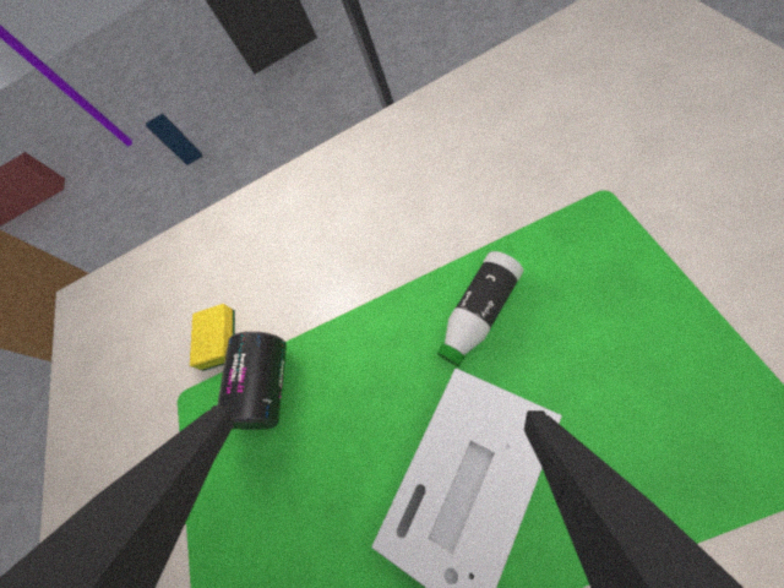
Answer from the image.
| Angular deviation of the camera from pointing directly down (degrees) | 30 degrees |
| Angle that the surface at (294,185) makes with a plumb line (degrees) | 90 degrees |
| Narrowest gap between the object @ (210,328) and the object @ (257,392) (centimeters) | 2.6 cm |
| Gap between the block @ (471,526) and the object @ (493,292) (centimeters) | 1.0 cm |
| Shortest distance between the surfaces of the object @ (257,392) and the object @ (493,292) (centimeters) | 19.9 cm |
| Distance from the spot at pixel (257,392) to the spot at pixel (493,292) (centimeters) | 29.7 cm |
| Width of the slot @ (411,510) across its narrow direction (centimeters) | 1.0 cm |
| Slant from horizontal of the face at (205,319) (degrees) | 0 degrees |
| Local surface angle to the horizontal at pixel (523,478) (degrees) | 0 degrees |
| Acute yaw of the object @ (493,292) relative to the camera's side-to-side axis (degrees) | 56 degrees |
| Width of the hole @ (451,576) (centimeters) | 1.2 cm |
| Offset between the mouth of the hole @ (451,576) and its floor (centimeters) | 1.3 cm |
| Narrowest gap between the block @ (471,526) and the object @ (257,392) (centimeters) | 17.4 cm |
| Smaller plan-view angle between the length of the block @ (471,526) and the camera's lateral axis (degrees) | 61 degrees |
